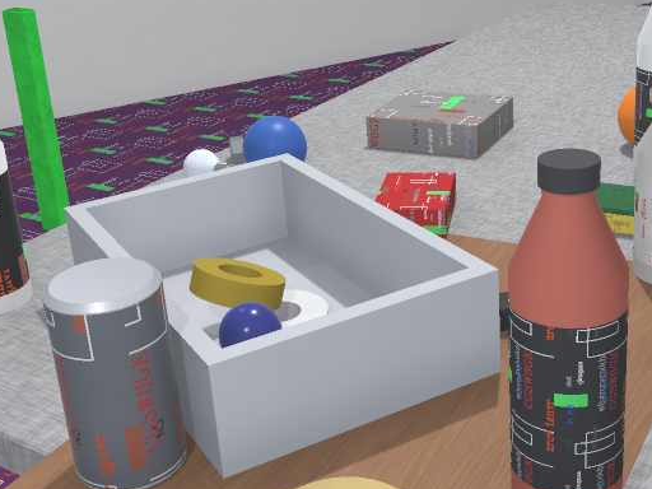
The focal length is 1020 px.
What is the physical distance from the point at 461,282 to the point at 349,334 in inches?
3.24

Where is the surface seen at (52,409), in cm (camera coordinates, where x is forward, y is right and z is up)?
(68.0, -18.1, -10.9)

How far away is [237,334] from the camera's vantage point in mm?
663

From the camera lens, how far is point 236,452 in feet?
1.951

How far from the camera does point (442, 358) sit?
65.0 cm

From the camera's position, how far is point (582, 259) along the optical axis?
48.7 centimetres

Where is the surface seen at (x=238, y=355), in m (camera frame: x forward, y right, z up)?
(0.574, -0.049, -0.062)

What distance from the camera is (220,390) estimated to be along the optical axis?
575mm

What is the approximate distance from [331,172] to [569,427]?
0.581 m

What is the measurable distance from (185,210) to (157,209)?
0.025m

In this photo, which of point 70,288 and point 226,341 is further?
point 226,341

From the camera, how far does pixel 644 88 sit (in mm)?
912

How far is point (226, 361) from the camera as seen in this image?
571mm

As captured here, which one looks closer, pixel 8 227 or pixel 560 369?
pixel 560 369

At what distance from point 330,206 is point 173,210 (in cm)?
13.3

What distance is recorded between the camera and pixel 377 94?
1.322 m
